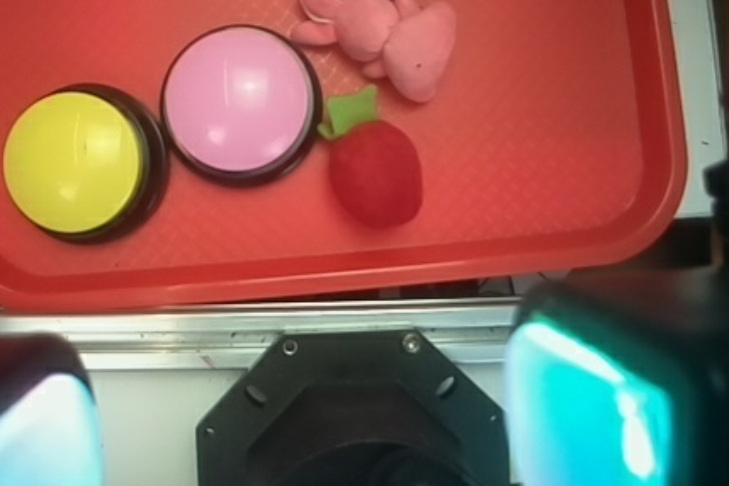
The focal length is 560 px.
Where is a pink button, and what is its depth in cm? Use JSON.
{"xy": [238, 99], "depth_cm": 27.9}
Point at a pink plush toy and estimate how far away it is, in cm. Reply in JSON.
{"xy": [386, 38], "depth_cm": 28.5}
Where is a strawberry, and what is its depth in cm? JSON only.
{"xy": [376, 169], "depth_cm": 27.8}
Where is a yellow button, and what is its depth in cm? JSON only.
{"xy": [77, 160], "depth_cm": 27.7}
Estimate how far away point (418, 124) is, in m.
0.312
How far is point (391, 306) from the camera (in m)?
0.299
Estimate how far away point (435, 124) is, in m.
0.313
